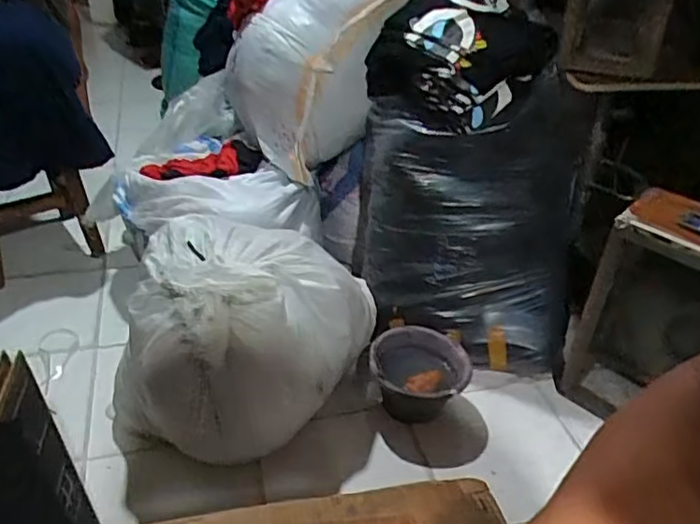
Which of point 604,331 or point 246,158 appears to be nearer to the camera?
point 604,331

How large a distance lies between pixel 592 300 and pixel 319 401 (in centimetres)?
75.2

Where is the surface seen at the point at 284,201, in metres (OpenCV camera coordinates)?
(-0.202, -0.187, 1.882)

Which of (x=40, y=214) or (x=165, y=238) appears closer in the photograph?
(x=165, y=238)

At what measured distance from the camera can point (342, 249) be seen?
214.1 cm

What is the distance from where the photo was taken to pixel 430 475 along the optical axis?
146.3cm

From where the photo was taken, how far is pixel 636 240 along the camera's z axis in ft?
4.62

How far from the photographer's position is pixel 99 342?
1.88 meters

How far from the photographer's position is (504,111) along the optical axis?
62.91 inches

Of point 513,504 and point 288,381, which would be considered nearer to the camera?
point 288,381

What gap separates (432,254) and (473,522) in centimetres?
121.4

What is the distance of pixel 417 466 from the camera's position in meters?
1.48

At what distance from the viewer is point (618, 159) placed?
1.91m

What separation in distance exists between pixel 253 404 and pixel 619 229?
0.92 m

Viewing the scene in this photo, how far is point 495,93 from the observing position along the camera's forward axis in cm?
155.5

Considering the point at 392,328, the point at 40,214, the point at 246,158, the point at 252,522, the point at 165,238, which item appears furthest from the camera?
the point at 40,214

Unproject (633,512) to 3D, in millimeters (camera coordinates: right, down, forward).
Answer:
(165, 146, 353)

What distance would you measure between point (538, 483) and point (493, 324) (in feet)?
1.40

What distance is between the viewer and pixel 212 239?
1502 millimetres

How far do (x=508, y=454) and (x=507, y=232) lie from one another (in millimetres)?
612

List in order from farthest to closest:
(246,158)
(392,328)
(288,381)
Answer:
(246,158) → (392,328) → (288,381)

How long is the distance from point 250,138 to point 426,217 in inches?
38.32

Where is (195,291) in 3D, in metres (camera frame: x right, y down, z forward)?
(-0.314, 0.060, 1.231)
